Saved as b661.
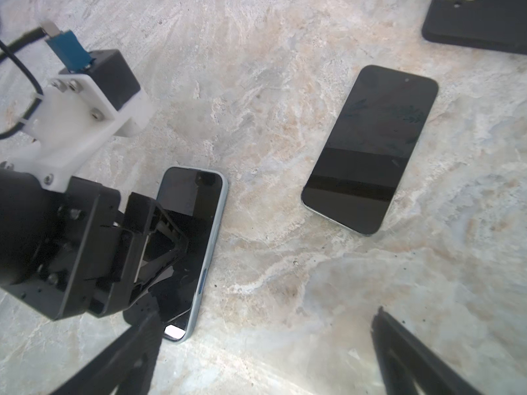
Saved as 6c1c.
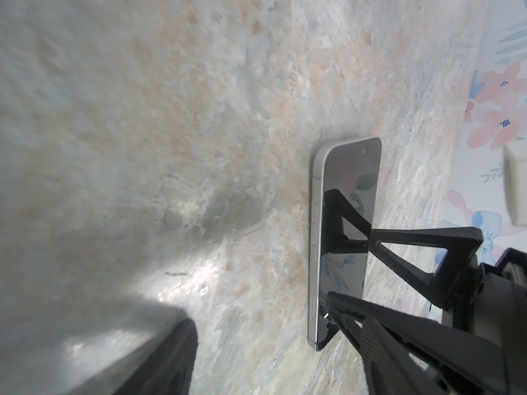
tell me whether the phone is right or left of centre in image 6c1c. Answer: Right.
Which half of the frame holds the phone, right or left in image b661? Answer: Right.
